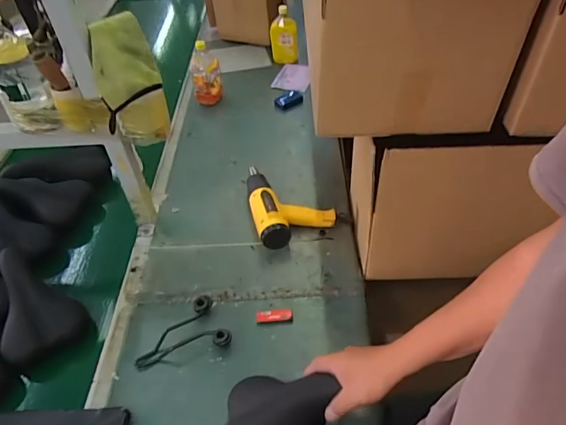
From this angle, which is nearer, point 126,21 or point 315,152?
point 126,21

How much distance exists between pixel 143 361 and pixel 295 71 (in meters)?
1.164

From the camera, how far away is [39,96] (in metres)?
0.867

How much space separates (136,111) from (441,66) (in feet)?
1.902

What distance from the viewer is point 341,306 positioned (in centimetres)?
87.5

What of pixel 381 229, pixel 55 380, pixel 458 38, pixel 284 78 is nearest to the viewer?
pixel 458 38

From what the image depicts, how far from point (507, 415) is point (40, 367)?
903 mm

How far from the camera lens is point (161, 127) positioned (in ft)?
2.963

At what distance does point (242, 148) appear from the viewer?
4.115 feet

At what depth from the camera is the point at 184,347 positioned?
837 millimetres

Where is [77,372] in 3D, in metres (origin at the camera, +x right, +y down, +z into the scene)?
(-0.443, 0.344, 0.908)

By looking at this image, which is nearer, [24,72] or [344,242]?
[24,72]

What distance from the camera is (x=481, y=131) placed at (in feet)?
2.418

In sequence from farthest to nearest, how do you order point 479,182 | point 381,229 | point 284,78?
point 284,78 > point 381,229 > point 479,182

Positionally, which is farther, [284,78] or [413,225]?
[284,78]

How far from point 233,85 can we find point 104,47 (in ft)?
2.734

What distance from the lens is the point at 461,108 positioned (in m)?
0.690

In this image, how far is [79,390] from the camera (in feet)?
2.938

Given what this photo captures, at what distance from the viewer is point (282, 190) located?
45.03 inches

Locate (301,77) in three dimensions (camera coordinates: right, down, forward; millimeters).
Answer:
(70, -496, 1554)

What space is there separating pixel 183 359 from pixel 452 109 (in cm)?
67.2

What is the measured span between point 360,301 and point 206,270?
0.346m

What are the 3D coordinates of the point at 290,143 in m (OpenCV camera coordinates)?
(0.023, -0.208, 1.280)
